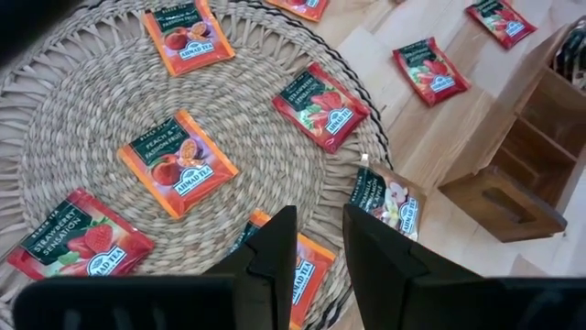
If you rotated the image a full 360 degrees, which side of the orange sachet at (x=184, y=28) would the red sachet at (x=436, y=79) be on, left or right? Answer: right
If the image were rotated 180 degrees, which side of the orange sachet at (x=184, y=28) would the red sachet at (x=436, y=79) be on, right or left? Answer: left
